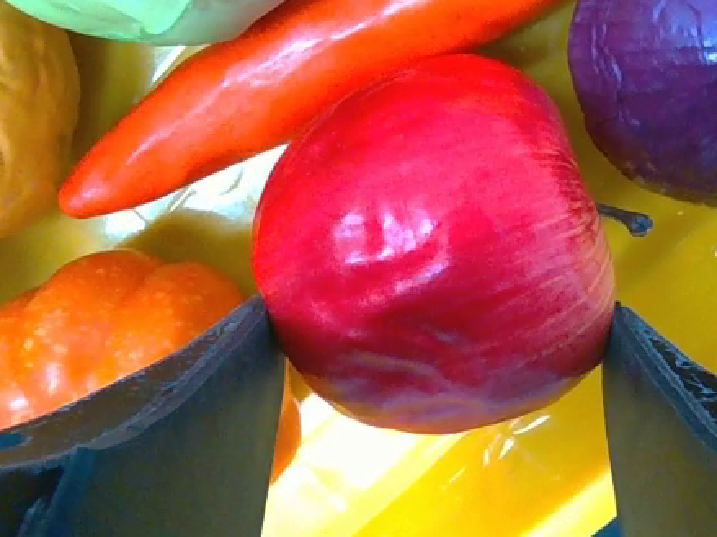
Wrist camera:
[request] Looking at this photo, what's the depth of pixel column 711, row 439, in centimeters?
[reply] Its depth is about 7.4 centimeters.
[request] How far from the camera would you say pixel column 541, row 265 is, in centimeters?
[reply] Estimated at 11.4 centimeters.
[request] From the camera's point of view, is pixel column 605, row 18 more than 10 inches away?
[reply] no
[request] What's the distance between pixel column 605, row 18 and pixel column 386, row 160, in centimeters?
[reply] Somewhere around 6.3 centimeters.
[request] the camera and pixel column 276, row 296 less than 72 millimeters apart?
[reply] no
